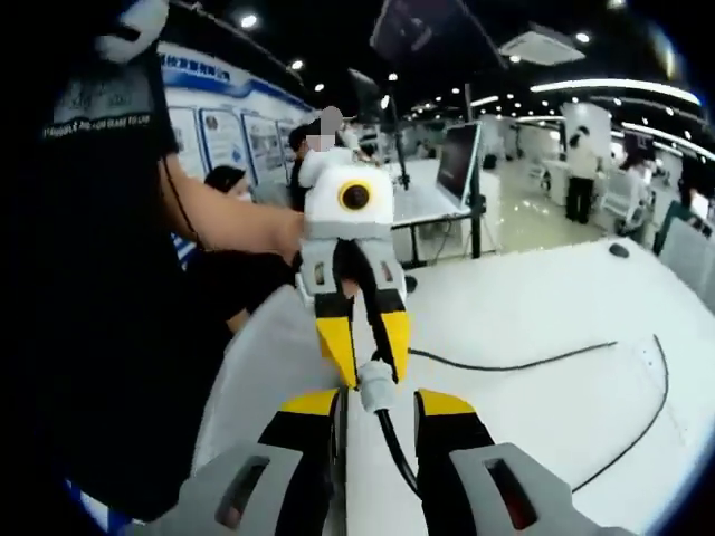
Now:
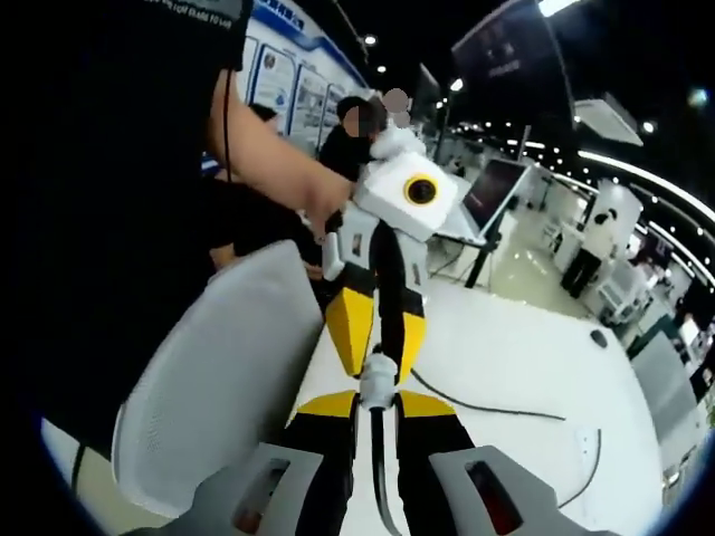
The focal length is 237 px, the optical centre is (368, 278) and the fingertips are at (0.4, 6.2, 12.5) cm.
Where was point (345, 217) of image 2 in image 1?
[303, 253]
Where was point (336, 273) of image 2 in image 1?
[310, 307]
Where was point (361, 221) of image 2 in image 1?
[317, 251]
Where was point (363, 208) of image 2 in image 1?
[314, 237]
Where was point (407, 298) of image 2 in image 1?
[381, 299]
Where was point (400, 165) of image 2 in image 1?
[326, 183]
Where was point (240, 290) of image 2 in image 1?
[257, 347]
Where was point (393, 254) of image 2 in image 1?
[360, 263]
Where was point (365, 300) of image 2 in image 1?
[338, 321]
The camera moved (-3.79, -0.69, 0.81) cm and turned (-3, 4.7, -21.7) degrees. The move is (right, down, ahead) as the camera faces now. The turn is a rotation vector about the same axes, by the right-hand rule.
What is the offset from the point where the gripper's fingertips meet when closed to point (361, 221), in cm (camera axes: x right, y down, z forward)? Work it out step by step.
Match in image 1: (317, 251)
Lens distortion: small
With the camera's turn undone = (317, 251) rotated by (3, -4.7, 21.7) degrees = (313, 217)
Parallax in x = 313 - 361 = -48 px
Pixels from centre = 313 - 368 = -55 px
Depth = (focal length · move right - pixels from centre · move ahead) / parallax = (237 · (-3.79) - (-55) · 0.81) / (-48) = (-898.23 - (-44.55)) / (-48) = -853.68 / (-48) = 17.8 cm
Right of the camera = (x - centre x) · depth / focal length = (361 - 368) · 17.8 / 237 = -0.5 cm
Down from the camera = (y - centre y) · depth / focal length = (221 - 278) · 17.8 / 237 = -4.3 cm
From the fingertips = (right, down, depth) - fingertips = (-0.5, -4.3, 17.8) - (0.4, 6.2, 12.5) = (-0.9, -10.5, 5.3) cm
Between the fingers? no
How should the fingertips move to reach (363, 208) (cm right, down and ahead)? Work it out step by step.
Match in image 1: (314, 237)
Lens distortion: small
With the camera's turn undone = (314, 237) rotated by (3, -4.7, 21.7) degrees = (315, 202)
Parallax in x = 315 - 363 = -48 px
Pixels from centre = 315 - 368 = -53 px
Depth = (focal length · move right - pixels from centre · move ahead) / parallax = (237 · (-3.79) - (-53) · 0.81) / (-48) = (-898.23 - (-42.93)) / (-48) = -855.3 / (-48) = 17.8 cm
Right of the camera ≈ -0.3 cm
Down from the camera ≈ -5.4 cm
From the fingertips = (right, down, depth) - fingertips = (-0.3, -5.4, 17.8) - (0.4, 6.2, 12.5) = (-0.7, -11.6, 5.3) cm
Between the fingers? no
